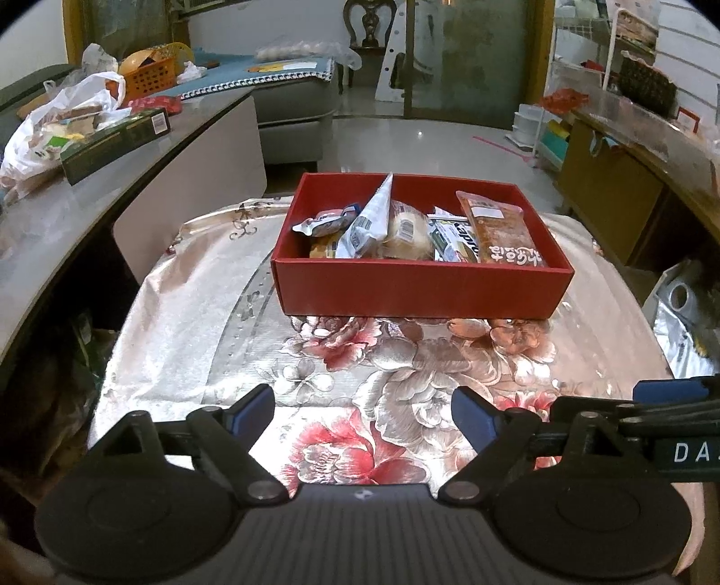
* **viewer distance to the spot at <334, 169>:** 46.2 in
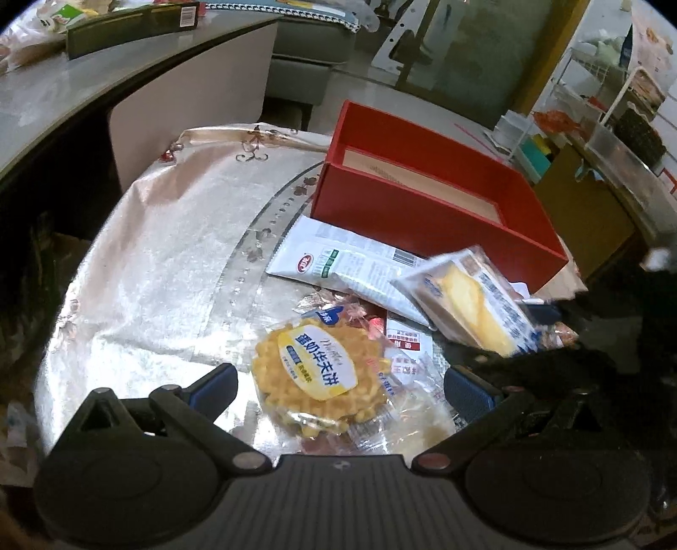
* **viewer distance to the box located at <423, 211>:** 10.5 in
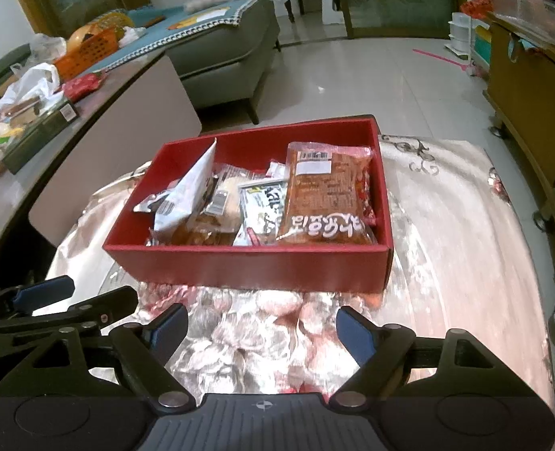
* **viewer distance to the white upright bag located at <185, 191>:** 11.4 in
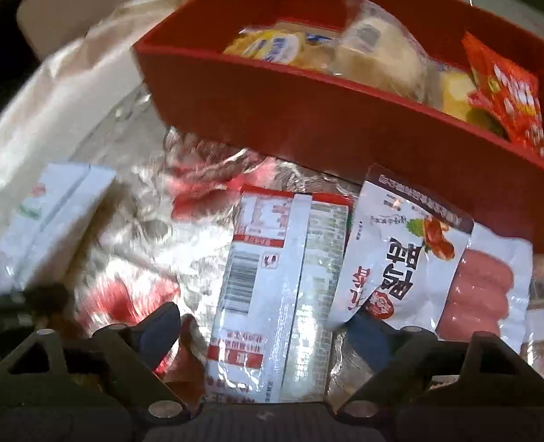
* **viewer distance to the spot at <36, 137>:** 9.1 in
